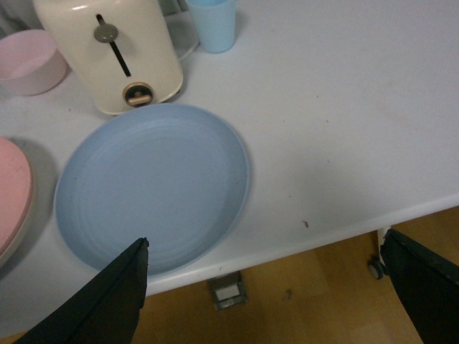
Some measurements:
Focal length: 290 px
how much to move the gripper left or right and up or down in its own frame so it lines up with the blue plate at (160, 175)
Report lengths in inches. You'd move 3.7 in to the left and 4.2 in down.
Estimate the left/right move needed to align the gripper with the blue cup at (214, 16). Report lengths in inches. Should be 1.3 in to the left.
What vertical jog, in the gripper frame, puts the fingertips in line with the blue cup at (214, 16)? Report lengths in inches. The up/down move of the end effector in its own frame that lines it up with the blue cup at (214, 16) is 2.5 in up.
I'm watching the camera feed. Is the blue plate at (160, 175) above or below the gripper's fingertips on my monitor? The blue plate at (160, 175) appears above the gripper's fingertips in the photo.
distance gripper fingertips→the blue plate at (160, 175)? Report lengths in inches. About 10.6 in straight-line.
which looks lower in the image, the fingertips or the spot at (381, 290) The spot at (381, 290) is lower in the image.
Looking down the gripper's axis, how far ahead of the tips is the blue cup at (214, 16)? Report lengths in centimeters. Around 40.0 cm to go.
